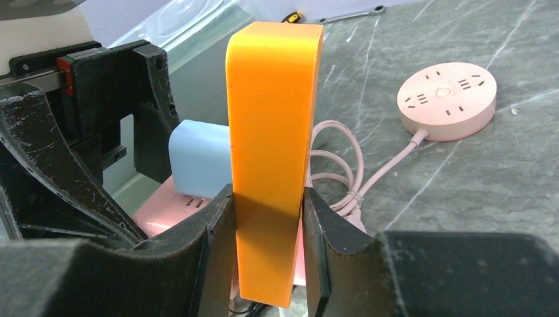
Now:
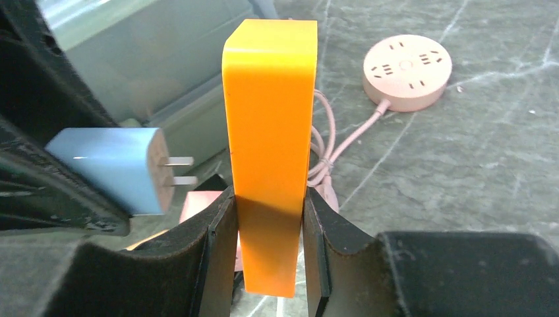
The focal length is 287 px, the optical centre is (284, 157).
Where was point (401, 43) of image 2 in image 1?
[437, 72]
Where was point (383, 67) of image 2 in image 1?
[418, 97]
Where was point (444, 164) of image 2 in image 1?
[496, 195]
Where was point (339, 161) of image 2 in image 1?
[372, 194]
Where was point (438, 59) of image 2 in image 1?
[480, 83]
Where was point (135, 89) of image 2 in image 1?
hidden
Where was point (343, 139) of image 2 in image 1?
[376, 171]
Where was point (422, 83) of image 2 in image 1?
[460, 108]
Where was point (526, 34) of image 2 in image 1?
out of view
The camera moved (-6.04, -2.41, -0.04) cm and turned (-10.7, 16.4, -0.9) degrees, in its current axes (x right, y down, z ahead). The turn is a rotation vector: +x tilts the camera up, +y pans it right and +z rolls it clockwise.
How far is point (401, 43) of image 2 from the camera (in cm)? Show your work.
In image 1: (437, 72)
Lens distortion: small
Corrected for the turn = (437, 72) rotated by (10.7, -16.4, 0.9) degrees = (352, 24)
Shift in x = 352 − 401 = -49 px
Pixels from centre = 352 − 284 = 68 px
Depth = (focal length × move right − pixels from centre × move ahead) ÷ shift = (287 × (-6.04) − 68 × (-0.04)) ÷ (-49) = (-1733.48 − (-2.72)) ÷ (-49) = -1730.76 ÷ (-49) = 35.3 cm
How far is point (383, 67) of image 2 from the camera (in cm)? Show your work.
In image 1: (418, 97)
Lens distortion: small
Corrected for the turn = (418, 97) rotated by (10.7, -16.4, 0.9) degrees = (333, 47)
Shift in x = 333 − 383 = -50 px
Pixels from centre = 333 − 284 = 49 px
Depth = (focal length × move right − pixels from centre × move ahead) ÷ shift = (287 × (-6.04) − 49 × (-0.04)) ÷ (-50) = (-1733.48 − (-1.96)) ÷ (-50) = -1731.52 ÷ (-50) = 34.6 cm
